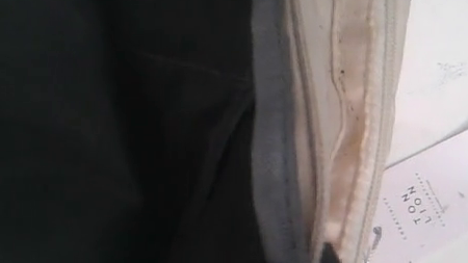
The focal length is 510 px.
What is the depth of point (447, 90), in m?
0.277
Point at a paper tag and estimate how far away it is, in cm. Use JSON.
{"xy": [464, 192], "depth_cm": 26.6}
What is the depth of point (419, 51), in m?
0.279
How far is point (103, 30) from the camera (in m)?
0.247
